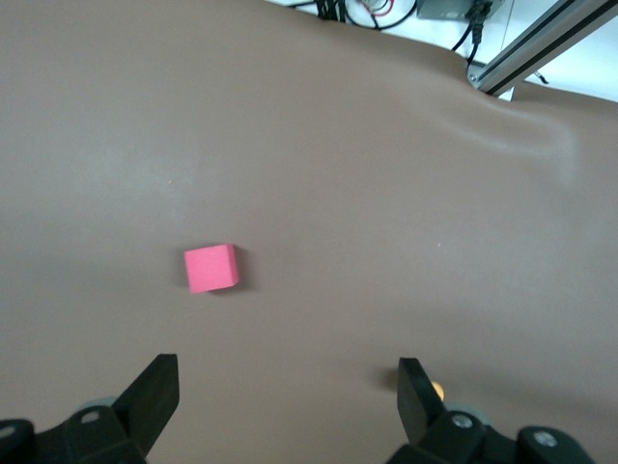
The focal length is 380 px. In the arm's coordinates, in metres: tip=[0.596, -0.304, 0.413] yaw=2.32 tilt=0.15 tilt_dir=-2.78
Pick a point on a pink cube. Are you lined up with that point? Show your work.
Pink cube: at (210, 266)
Spot straight below the gripper: (291, 289)
Offset right in the picture ≈ -0.110 m
Offset up in the picture ≈ 0.040 m
Picture right, in the arm's axes = (cos(yaw), sin(yaw)) = (cos(2.32), sin(2.32)) = (-0.681, 0.732)
Picture up, in the arm's axes = (-sin(yaw), cos(yaw)) = (-0.732, -0.681)
Move = offset right × picture right + offset up × picture up = -0.110 × (-0.681, 0.732) + 0.040 × (-0.732, -0.681) = (0.046, -0.108) m
New position = tip + move = (0.596, -0.304) + (0.046, -0.108) = (0.642, -0.412) m
Distance to move = √(0.046² + (-0.108)²) = 0.117 m
Lined up (within 0.02 m)? 0.117 ≥ 0.02, so no
